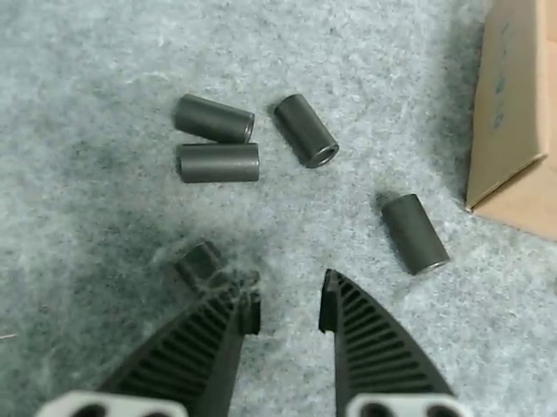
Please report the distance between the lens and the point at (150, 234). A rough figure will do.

7 inches

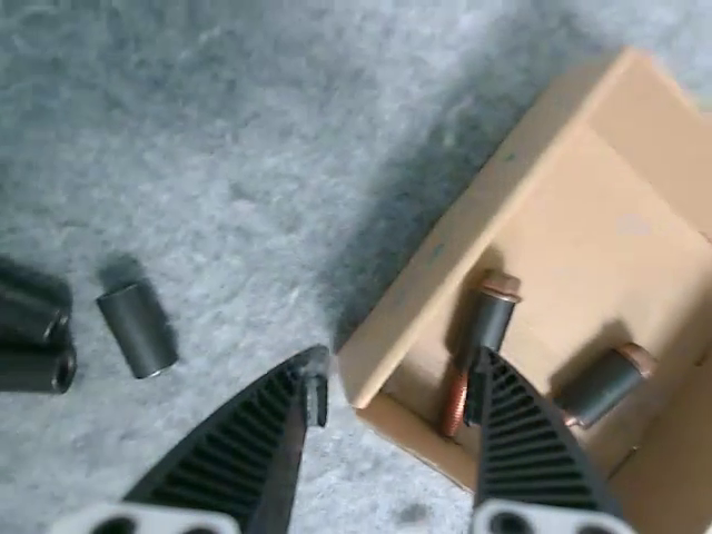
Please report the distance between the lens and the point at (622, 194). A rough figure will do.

9 inches

